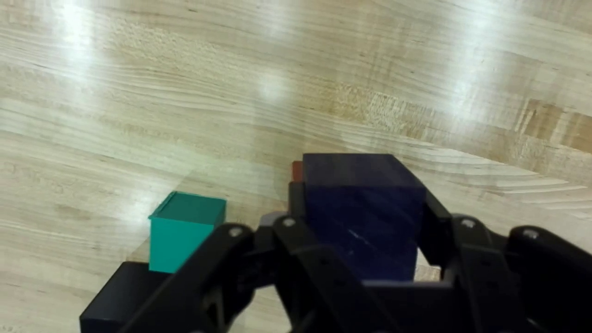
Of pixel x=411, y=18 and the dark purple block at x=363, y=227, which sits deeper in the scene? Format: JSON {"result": "pixel x=411, y=18"}
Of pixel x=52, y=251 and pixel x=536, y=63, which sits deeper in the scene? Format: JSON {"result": "pixel x=52, y=251"}
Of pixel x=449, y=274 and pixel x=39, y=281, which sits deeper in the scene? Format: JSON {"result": "pixel x=39, y=281"}
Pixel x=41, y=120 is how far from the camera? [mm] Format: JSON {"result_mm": 260}
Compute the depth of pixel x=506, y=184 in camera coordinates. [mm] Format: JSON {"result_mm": 276}
